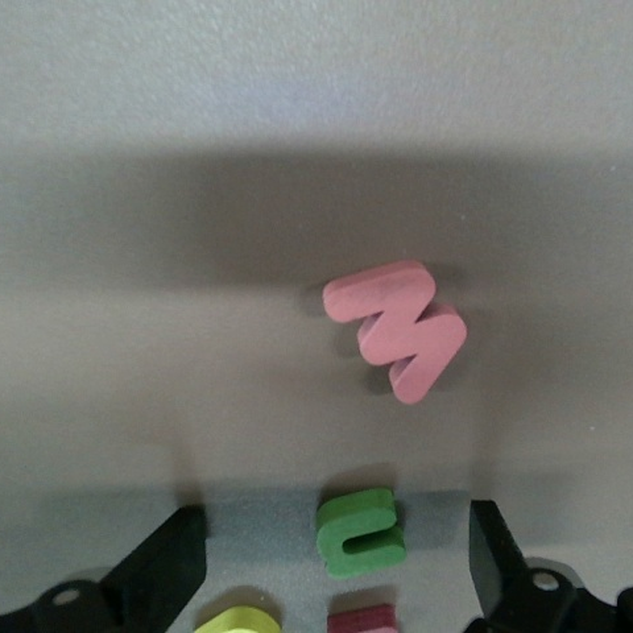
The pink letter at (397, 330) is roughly 32mm across.
